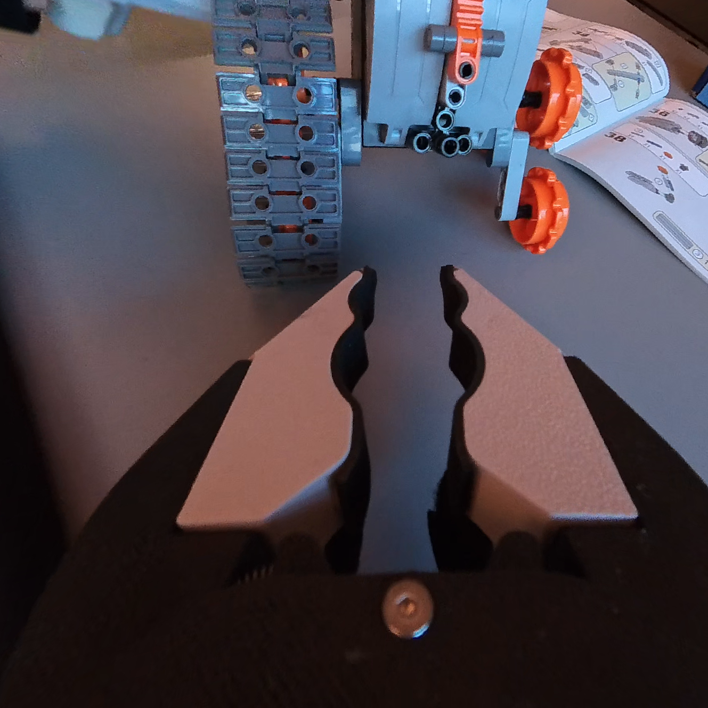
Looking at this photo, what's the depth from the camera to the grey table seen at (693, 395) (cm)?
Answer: I'd say 17.1 cm.
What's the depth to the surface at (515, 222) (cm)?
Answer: Approximately 20.3 cm.
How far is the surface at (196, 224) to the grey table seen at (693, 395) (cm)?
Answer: Close to 23.6 cm.
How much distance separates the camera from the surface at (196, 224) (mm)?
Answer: I'd estimate 206 mm.
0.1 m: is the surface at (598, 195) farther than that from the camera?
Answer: Yes.
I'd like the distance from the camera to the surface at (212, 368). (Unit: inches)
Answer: Around 6.9 in.
